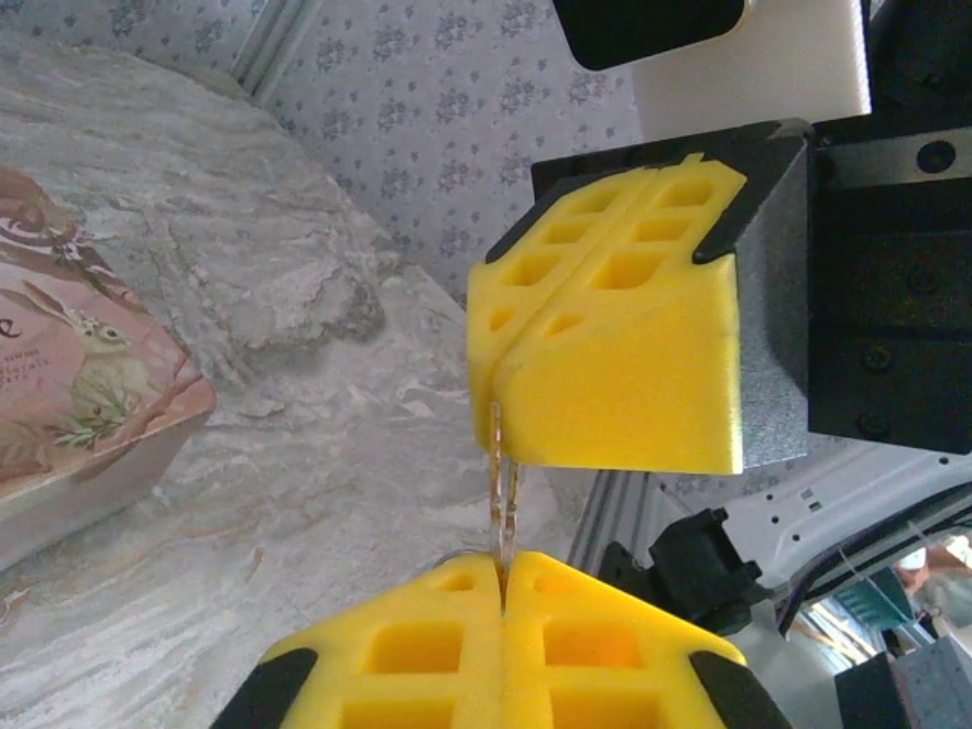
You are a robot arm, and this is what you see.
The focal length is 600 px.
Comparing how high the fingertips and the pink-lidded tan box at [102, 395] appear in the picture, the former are lower.
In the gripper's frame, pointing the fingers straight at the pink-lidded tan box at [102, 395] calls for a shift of 179 millimeters to the left and 55 millimeters down.
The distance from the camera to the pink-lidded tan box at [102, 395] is 266 millimeters.
